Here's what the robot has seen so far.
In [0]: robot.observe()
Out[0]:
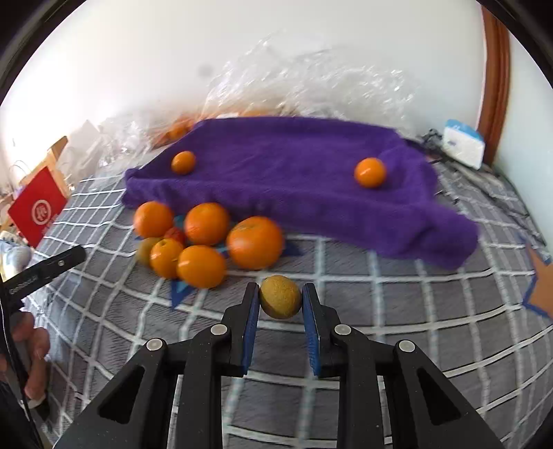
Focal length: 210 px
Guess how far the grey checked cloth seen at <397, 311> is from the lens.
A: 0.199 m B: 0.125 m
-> B
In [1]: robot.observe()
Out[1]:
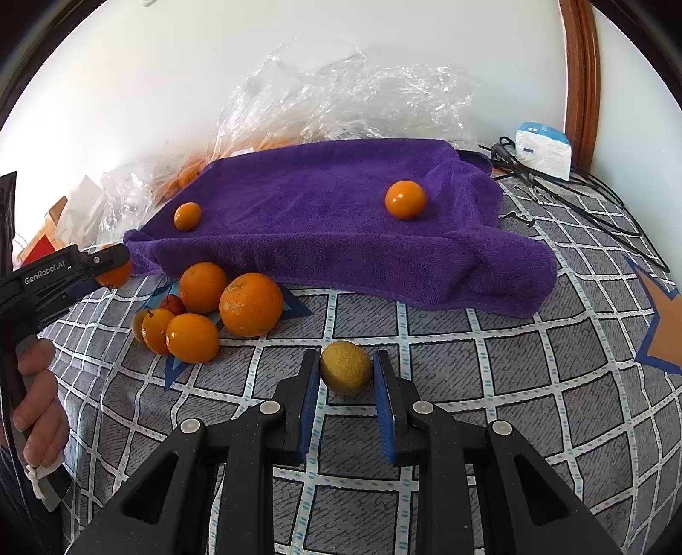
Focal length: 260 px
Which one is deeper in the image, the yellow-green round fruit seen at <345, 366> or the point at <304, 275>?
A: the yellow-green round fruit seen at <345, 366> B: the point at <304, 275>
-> B
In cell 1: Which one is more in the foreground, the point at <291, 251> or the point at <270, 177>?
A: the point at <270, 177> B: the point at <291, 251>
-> B
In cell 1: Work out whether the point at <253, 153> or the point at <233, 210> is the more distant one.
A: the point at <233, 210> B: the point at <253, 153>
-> B
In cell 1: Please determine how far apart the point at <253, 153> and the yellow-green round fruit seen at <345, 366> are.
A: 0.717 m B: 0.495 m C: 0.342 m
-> C
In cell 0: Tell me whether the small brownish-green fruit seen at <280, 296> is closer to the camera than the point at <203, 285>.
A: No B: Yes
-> B
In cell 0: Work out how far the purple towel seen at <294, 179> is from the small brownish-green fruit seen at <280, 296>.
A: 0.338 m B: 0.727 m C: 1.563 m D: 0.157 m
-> D
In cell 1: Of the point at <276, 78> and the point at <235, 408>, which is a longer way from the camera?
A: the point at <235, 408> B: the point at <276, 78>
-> B
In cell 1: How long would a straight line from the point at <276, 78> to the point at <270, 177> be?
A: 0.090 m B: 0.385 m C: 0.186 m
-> C
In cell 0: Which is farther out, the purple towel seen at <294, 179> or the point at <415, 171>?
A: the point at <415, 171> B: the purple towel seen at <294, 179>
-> B
